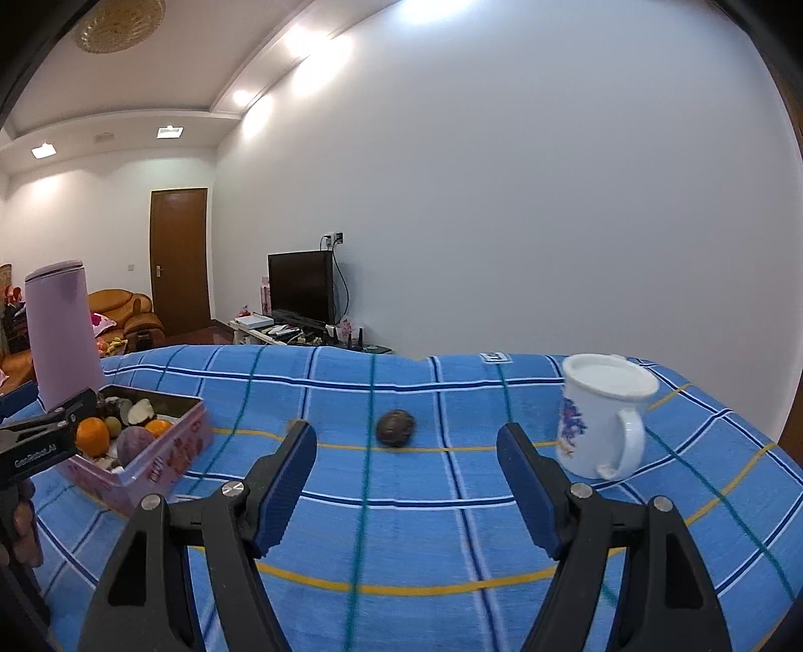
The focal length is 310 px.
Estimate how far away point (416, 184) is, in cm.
138.0
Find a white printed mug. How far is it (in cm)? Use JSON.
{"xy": [600, 422], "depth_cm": 21.5}
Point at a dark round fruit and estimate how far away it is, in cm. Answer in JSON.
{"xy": [395, 428], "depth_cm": 29.6}
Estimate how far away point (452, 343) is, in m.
1.446
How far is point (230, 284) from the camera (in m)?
3.215
